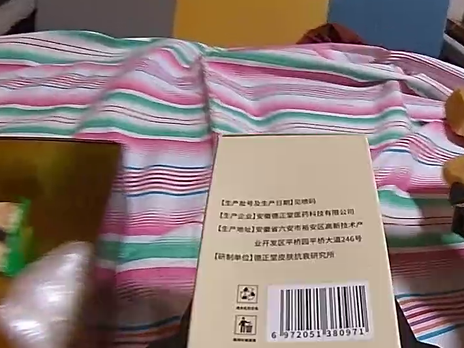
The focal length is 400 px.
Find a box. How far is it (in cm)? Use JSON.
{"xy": [293, 345], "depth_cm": 8.8}
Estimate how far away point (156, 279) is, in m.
0.214
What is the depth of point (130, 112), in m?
0.336
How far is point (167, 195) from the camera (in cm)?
27.3
